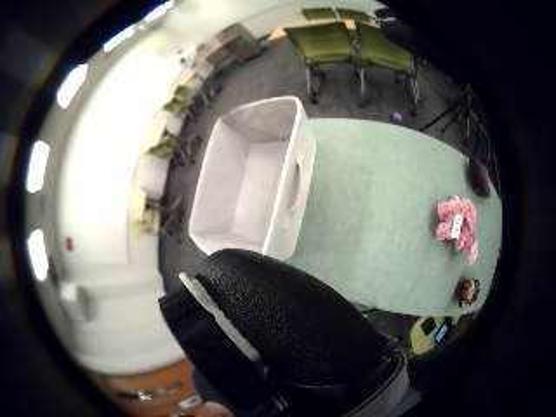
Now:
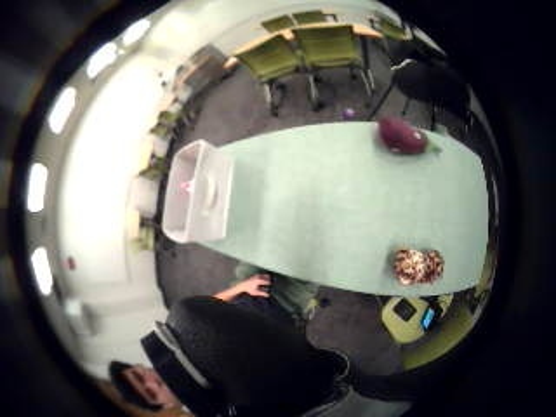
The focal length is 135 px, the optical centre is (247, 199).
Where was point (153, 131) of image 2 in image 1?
[168, 106]
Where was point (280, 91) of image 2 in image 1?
[320, 78]
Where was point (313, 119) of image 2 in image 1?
[358, 114]
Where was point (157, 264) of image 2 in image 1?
[160, 250]
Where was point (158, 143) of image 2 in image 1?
[172, 120]
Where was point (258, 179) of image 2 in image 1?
[353, 185]
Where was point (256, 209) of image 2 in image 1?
[348, 227]
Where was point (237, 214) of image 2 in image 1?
[315, 230]
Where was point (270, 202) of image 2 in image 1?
[368, 221]
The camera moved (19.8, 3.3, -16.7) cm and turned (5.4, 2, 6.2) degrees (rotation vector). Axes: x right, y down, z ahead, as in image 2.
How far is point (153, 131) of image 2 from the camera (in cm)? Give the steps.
Match in image 1: (168, 106)
Lens distortion: too large to triangulate
Depth by eye ≈ 214.8 cm
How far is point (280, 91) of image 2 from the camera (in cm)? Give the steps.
Match in image 1: (320, 78)
Lens distortion: too large to triangulate
Depth by eye ≈ 129.5 cm
